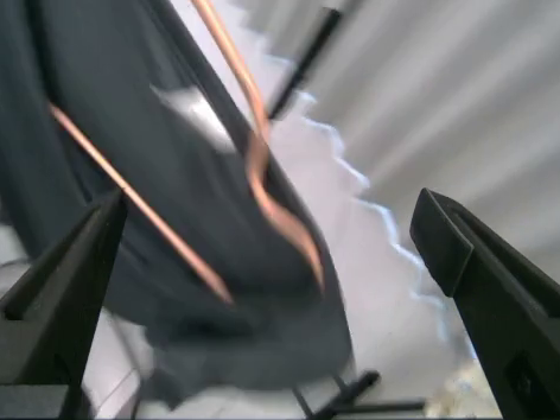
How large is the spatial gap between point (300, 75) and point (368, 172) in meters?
0.84

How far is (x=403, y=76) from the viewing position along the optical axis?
132.1cm

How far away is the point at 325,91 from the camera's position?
5.088 feet

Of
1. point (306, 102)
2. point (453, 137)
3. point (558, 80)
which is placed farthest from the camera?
point (306, 102)

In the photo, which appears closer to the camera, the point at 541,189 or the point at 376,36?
the point at 541,189

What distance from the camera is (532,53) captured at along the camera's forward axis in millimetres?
1012

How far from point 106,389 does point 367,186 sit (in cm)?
117.5

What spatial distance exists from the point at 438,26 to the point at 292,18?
62.0cm

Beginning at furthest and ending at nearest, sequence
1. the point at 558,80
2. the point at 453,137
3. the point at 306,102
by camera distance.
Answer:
the point at 306,102
the point at 453,137
the point at 558,80

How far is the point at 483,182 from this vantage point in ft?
3.96

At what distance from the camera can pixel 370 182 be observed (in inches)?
60.75

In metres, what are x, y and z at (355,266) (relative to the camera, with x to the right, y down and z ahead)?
(0.268, 0.203, 1.405)

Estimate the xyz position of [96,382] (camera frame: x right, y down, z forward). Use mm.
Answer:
(-351, 332, 693)

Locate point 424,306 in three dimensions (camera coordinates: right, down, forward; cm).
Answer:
(52.4, 35.5, 144.5)

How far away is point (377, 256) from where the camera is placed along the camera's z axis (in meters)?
1.47

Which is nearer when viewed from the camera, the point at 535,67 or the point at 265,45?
the point at 535,67

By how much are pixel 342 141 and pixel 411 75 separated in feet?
1.33

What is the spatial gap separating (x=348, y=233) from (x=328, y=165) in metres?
0.30

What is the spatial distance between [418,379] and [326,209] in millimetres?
650

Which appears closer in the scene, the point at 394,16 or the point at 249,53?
the point at 394,16

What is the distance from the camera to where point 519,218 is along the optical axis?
1171mm

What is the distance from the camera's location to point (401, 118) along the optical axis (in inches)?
53.86

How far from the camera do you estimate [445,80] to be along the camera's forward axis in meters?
1.21
